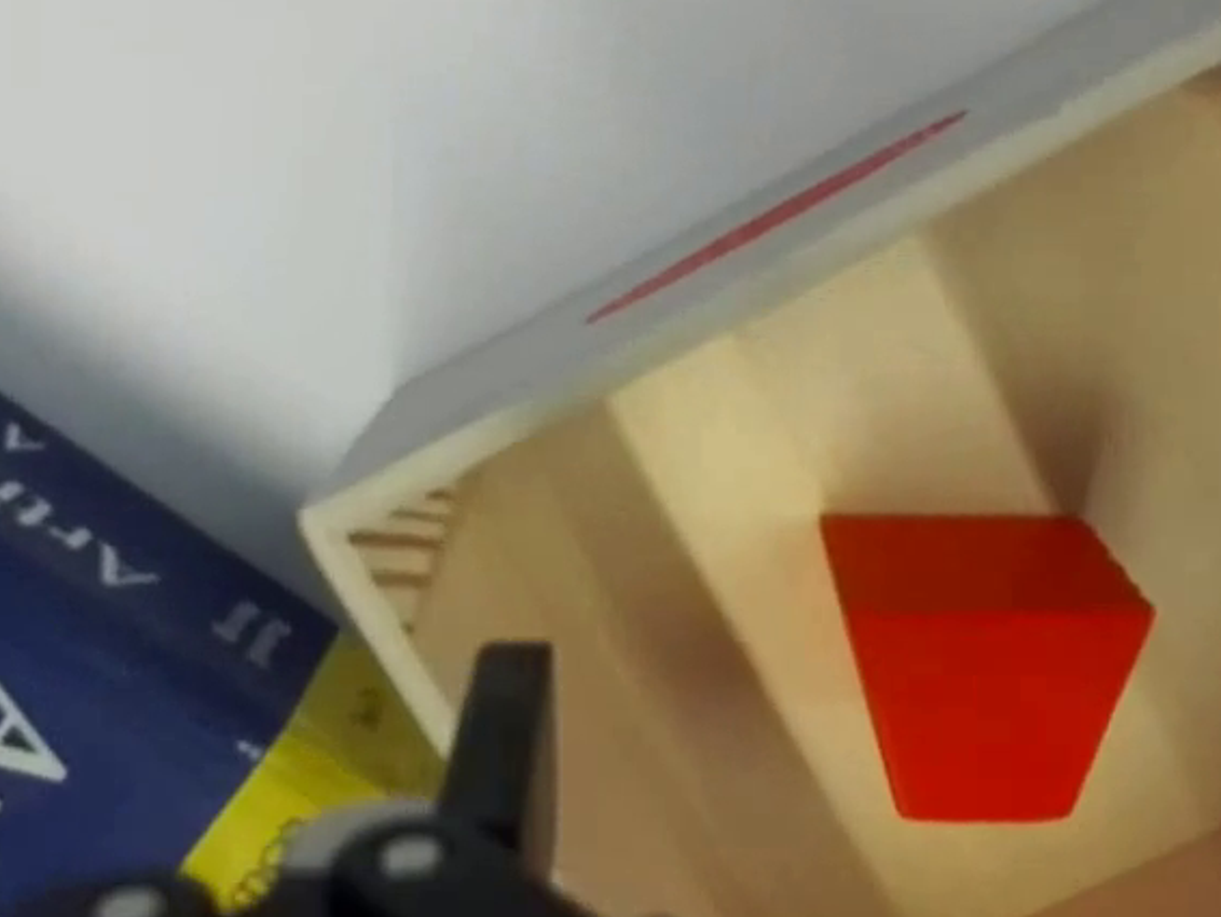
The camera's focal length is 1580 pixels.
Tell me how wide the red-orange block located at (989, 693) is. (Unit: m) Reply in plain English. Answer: Width-wise, the red-orange block located at (989, 693) comes in at 0.038 meters.
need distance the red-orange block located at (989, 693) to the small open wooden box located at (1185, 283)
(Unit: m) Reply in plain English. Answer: Measured point to point, the red-orange block located at (989, 693) and the small open wooden box located at (1185, 283) are 0.069 meters apart.
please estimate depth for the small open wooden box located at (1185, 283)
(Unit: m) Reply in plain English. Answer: The small open wooden box located at (1185, 283) lies at roughly 0.235 meters from the camera.
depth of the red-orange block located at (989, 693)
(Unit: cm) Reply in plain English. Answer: In this image, the depth of the red-orange block located at (989, 693) is roughly 22.0 centimeters.
